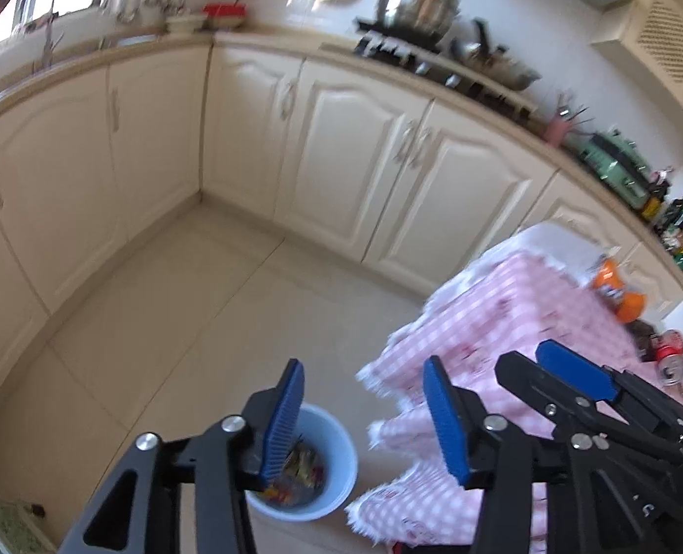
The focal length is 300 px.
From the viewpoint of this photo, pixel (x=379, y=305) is 1174 millimeters away.
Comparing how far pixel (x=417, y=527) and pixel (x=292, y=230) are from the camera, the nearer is pixel (x=417, y=527).
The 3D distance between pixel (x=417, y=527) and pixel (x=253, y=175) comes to 1188 millimeters.
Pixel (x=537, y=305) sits 262 millimeters from the camera.
